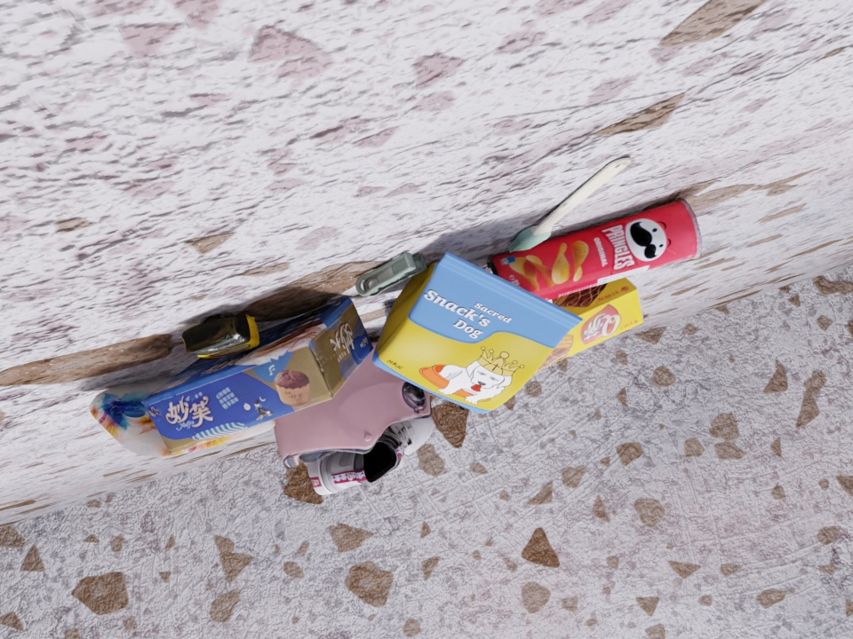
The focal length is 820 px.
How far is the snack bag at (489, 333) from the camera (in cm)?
87.6
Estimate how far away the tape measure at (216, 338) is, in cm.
82.0
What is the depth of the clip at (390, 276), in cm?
81.9
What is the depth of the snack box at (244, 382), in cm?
88.6
